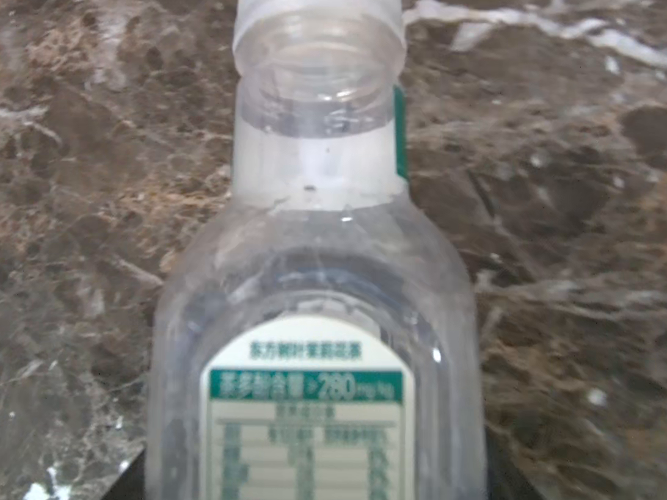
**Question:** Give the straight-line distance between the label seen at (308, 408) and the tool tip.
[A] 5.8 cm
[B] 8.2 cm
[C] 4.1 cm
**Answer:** C

